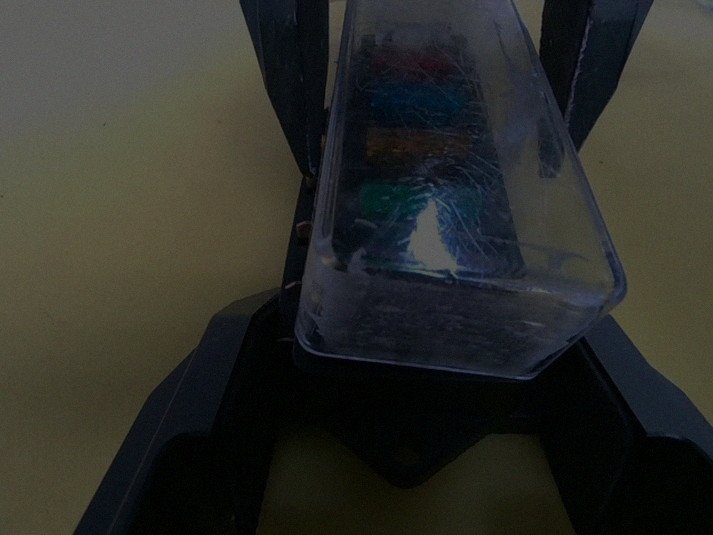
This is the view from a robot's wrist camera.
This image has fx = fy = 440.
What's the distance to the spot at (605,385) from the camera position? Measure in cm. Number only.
6.1
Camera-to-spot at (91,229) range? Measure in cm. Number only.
11.8
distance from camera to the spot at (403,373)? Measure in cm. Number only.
6.6
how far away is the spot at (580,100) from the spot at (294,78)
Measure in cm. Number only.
5.8
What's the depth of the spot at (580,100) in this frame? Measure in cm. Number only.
8.7
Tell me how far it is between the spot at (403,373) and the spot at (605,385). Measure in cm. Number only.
2.9
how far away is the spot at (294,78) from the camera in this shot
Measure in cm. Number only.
8.8
